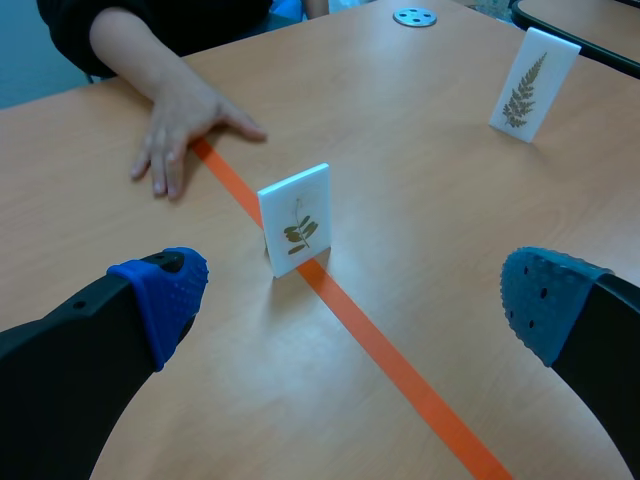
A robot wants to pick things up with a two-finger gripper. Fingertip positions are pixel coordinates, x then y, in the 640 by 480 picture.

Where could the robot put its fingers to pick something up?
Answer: [[252, 230], [338, 192]]

